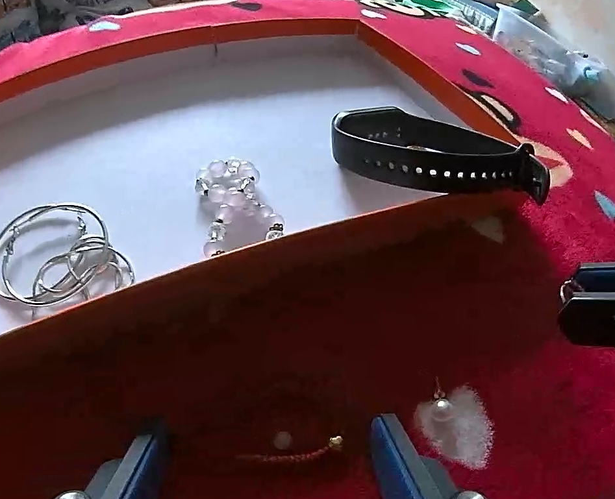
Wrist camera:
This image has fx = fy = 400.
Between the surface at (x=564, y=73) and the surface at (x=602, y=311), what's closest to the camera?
surface at (x=602, y=311)
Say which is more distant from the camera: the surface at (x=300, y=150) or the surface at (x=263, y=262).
surface at (x=300, y=150)
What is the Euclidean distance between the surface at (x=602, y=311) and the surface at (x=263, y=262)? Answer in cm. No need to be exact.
11
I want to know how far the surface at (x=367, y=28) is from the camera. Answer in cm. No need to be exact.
27
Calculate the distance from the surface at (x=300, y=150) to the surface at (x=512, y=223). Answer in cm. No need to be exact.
12
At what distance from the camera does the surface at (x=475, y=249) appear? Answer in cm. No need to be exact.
18
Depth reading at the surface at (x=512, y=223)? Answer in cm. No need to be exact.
20
